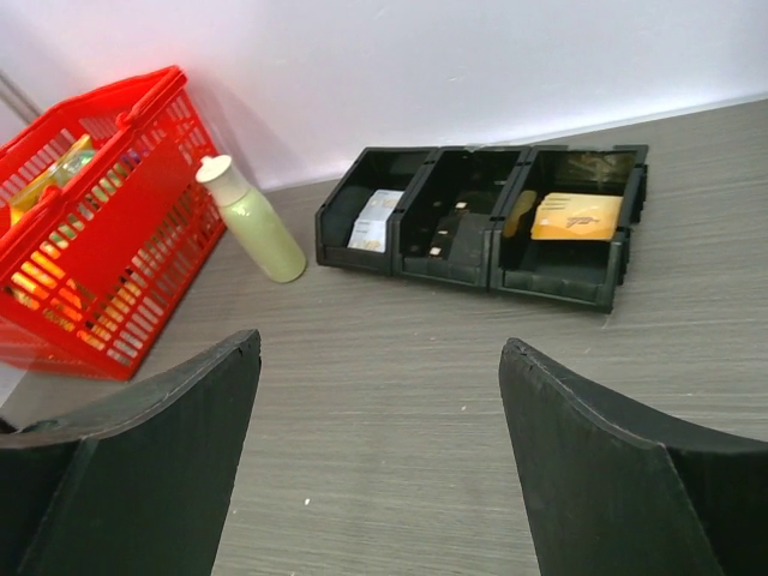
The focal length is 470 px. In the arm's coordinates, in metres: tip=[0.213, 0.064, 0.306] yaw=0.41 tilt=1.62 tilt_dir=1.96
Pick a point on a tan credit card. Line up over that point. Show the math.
Tan credit card: at (567, 216)
Going straight down, the gripper lands at: (522, 560)
Error right in the image: about 0.115 m
Error up in the image: about 0.323 m
Image right, in the arm's axes = (cos(yaw), sin(yaw)) = (cos(0.41), sin(0.41)) = (0.917, 0.399)
Image up, in the arm's axes = (-sin(yaw), cos(yaw)) = (-0.399, 0.917)
Move = error right * image right + error up * image up = 0.115 * (0.917, 0.399) + 0.323 * (-0.399, 0.917) = (-0.023, 0.342) m
Target = tip + move = (0.213, 0.064) + (-0.023, 0.342) = (0.190, 0.406) m
Length of the move = sqrt((-0.023)^2 + 0.342^2) = 0.343 m
Already lined up (within 0.02 m)? 0.343 >= 0.02, so no
